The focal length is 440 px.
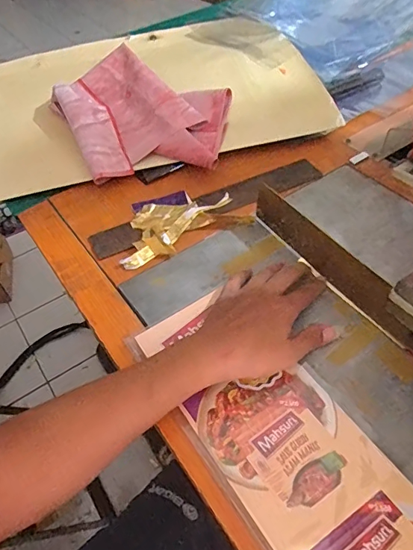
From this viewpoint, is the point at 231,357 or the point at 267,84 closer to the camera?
the point at 231,357

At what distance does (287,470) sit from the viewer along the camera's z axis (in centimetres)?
38.2

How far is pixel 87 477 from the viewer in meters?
0.392

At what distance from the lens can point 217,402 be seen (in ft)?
1.400

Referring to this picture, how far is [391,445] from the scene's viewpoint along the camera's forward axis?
1.302 feet

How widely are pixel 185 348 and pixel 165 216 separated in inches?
9.79

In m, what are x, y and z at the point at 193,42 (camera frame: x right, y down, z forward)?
(-0.028, -0.483, 0.918)

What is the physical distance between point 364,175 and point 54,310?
1.224 m

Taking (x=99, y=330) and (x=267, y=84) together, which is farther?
(x=267, y=84)

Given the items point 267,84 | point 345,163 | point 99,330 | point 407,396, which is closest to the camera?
point 407,396

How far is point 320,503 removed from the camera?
0.365 m

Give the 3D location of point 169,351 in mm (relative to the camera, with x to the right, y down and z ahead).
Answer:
(-35, 73, 415)

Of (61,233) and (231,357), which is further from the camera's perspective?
(61,233)

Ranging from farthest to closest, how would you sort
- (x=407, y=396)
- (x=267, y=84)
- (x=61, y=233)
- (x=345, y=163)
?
(x=267, y=84) > (x=345, y=163) > (x=61, y=233) > (x=407, y=396)

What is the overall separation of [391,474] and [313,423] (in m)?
0.073

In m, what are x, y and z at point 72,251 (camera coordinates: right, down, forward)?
(-0.180, -0.032, 0.587)

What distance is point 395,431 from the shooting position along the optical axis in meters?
0.406

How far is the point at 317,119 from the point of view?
0.704 meters

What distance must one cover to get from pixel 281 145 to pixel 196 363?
43.5cm

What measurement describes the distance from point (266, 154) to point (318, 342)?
0.344 metres

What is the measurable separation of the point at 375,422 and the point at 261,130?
47.2cm

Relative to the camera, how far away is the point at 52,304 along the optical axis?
5.272ft

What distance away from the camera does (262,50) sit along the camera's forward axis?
83.3cm
